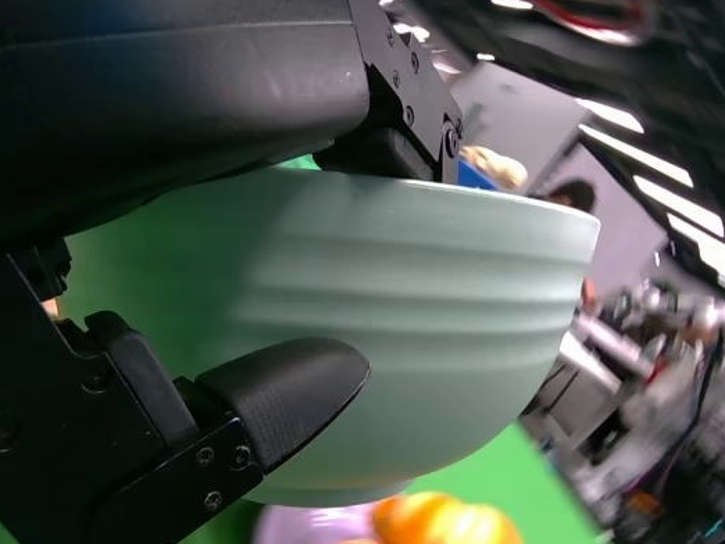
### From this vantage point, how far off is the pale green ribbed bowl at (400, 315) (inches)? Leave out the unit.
4.2

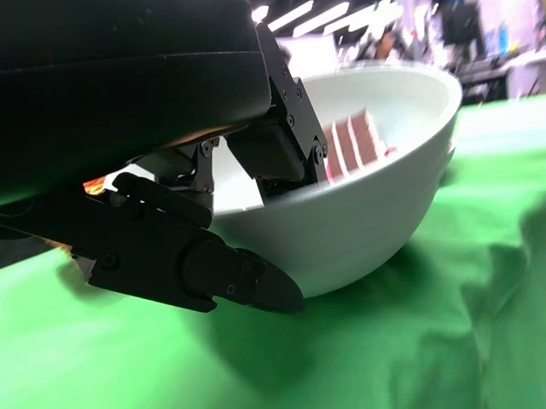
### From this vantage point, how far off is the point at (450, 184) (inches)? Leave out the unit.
12.0

